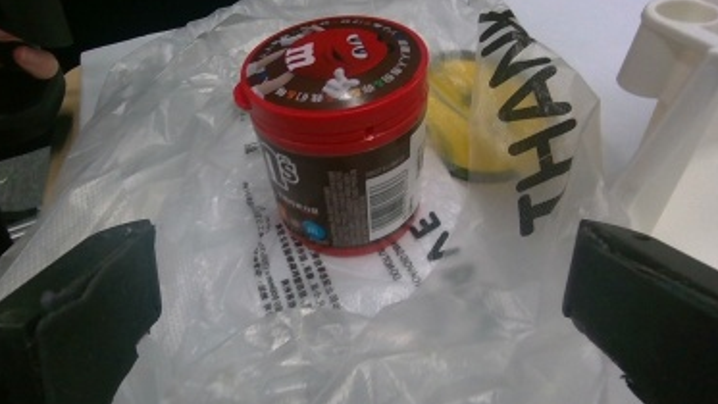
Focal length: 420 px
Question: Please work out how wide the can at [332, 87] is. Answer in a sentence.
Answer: The estimated width of the can at [332, 87] is 2.3 inches.

